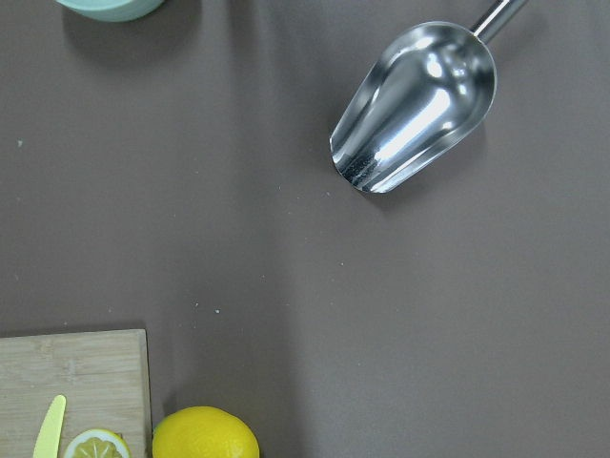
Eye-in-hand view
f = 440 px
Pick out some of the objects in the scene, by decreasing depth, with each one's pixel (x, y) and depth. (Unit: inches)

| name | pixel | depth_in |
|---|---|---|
| wooden cutting board | [103, 376] | 15.0 |
| yellow-green knife | [47, 444] | 14.7 |
| metal scoop | [436, 82] | 14.4 |
| yellow lemon | [202, 431] | 13.3 |

